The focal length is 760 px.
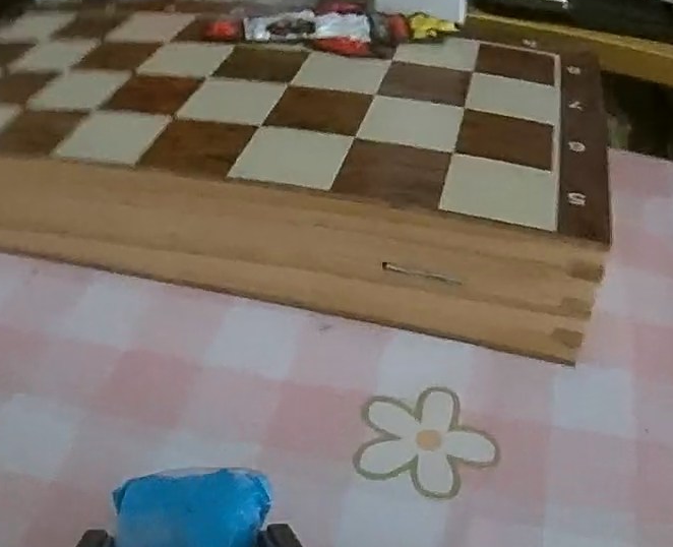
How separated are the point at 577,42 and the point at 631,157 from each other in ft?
0.18

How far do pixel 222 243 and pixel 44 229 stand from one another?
0.07 meters

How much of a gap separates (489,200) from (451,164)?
0.02 m

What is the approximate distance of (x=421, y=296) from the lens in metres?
0.23

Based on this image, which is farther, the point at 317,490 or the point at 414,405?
the point at 414,405

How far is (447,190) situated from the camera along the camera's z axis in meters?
0.22

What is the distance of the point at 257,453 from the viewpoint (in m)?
0.20

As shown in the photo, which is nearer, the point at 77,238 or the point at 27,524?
the point at 27,524

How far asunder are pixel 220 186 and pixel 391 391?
3.07 inches

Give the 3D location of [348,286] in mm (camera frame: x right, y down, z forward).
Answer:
(4, 4, 230)

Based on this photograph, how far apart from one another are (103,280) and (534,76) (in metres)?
0.17

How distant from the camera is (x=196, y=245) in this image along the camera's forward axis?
237 millimetres

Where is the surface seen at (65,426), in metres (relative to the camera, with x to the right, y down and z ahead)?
(-0.078, 0.044, 0.207)

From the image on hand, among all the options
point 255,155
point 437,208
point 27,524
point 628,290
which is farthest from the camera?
point 628,290

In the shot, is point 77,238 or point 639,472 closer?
point 639,472

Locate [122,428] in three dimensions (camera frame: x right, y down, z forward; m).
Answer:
(-0.060, 0.044, 0.206)

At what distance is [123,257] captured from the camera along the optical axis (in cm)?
24.9

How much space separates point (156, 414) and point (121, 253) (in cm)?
6.3

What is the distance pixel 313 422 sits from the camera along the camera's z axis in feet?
0.69

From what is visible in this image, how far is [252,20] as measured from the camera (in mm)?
311

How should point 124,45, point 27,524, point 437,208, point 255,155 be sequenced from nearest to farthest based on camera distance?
point 27,524 < point 437,208 < point 255,155 < point 124,45

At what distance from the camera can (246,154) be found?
231mm

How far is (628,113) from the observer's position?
1.130 ft
